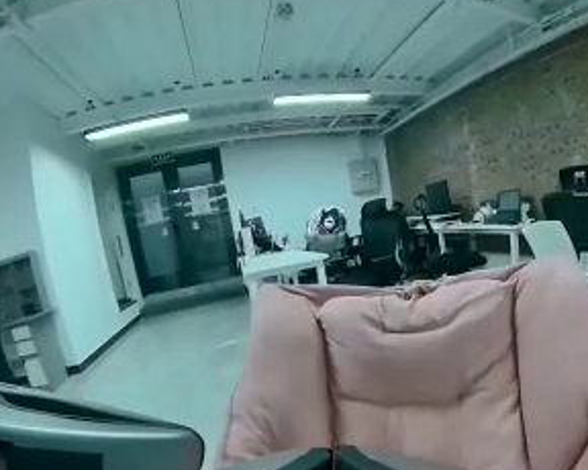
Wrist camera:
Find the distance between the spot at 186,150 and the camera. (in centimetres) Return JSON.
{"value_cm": 494.4}
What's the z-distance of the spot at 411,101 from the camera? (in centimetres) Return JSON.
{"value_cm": 464.5}
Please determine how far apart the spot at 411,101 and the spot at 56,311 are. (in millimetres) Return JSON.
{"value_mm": 5450}
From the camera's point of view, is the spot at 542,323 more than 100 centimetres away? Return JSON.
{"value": false}
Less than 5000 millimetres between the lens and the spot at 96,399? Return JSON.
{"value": true}
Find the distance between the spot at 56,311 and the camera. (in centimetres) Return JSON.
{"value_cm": 274.8}
